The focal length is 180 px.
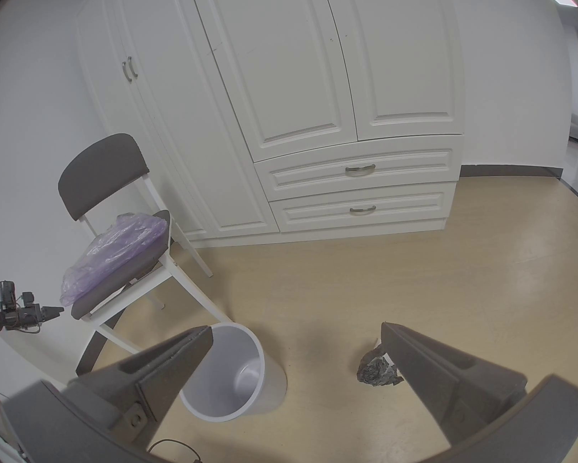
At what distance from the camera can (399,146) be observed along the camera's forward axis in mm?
545

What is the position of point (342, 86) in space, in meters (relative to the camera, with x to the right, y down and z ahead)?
(0.162, -0.449, 0.475)

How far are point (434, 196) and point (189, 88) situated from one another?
1.036m

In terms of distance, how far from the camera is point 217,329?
416mm

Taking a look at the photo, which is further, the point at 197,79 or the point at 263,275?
the point at 263,275

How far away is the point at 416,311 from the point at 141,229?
2.789ft

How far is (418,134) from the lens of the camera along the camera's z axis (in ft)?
1.649

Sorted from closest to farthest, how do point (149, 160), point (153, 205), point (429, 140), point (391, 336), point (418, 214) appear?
point (391, 336) → point (429, 140) → point (418, 214) → point (149, 160) → point (153, 205)

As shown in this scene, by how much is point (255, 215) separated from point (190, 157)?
40.2 centimetres

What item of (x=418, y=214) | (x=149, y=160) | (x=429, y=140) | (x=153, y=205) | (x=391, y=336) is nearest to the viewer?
(x=391, y=336)

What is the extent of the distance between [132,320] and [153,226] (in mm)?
863

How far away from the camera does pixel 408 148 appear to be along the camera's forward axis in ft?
1.768

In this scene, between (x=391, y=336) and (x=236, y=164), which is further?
(x=236, y=164)

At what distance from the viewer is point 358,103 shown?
49.7cm

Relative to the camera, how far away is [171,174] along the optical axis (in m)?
0.810

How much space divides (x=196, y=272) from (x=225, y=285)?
272 millimetres

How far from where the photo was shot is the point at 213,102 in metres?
0.568

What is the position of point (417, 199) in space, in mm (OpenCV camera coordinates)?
(521, -131, 652)

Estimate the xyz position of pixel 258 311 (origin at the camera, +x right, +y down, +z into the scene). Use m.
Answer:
(-0.120, 0.315, 0.695)

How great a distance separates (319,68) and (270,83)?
0.531ft

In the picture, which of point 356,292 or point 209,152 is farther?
point 209,152

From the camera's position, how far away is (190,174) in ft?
2.607

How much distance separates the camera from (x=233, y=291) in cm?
81.1
